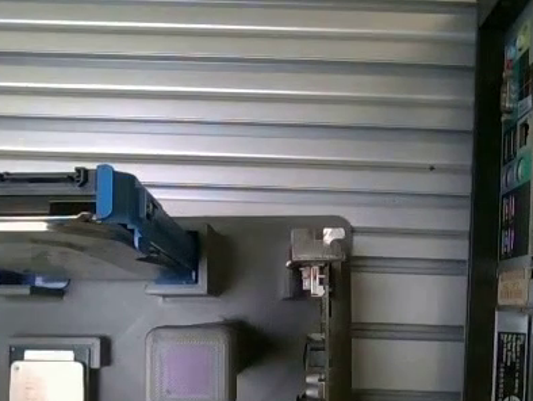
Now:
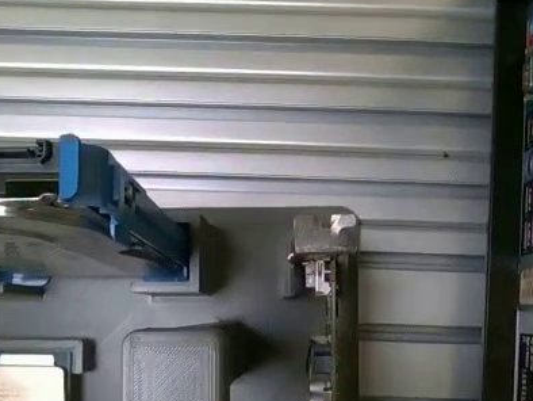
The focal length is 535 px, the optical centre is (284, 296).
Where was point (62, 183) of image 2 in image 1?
[99, 204]
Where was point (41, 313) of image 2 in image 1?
[61, 313]
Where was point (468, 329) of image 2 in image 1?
[452, 328]
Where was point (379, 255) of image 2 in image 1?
[370, 259]
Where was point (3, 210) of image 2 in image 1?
[45, 226]
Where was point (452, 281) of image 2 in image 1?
[437, 283]
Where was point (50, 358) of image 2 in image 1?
[71, 354]
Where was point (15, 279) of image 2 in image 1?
[37, 282]
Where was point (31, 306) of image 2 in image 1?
[53, 306]
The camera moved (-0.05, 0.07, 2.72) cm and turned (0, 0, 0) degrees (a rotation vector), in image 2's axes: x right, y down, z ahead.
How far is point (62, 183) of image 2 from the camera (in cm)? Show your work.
Same point in image 1: (99, 204)
Lens distortion: small
Without the rotation = (99, 204) rotated by (0, 0, 0) degrees = (99, 204)
Disparity in x = 99 − 62 = 37 px
Pixels from centre = 99 − 284 = -185 px
Depth = (focal length × move right − pixels from centre × move ahead) / disparity = (535 × (-0.05) − (-185) × 2.72) / 37 = (-26.75 − (-503.2)) / 37 = 476.45 / 37 = 12.9 cm
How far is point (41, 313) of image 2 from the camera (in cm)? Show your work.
Same point in image 1: (61, 313)
Lens distortion: small
Without the rotation = (61, 313) rotated by (0, 0, 0) degrees = (61, 313)
Disparity in x = 61 − 41 = 20 px
Pixels from centre = 61 − 284 = -223 px
Depth = (focal length × move right − pixels from centre × move ahead) / disparity = (535 × (-0.05) − (-223) × 2.72) / 20 = (-26.75 − (-606.56)) / 20 = 579.81 / 20 = 29.0 cm
